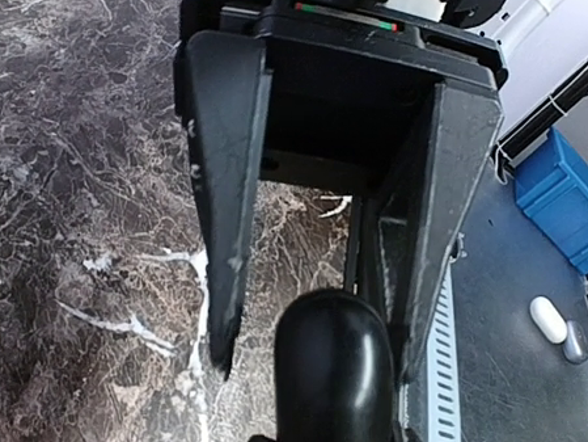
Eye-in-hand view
1. What's the as-the-crow-flies distance from the surface at 29,345 to the surface at 93,207, in cm? Number only.
10.0
2. Estimate the camera's range to the surface at 569,378. I need it in cm. Number only.
46.4
3. How far from the surface at 525,218 is the surface at 385,366, in cm? Number only.
68.7
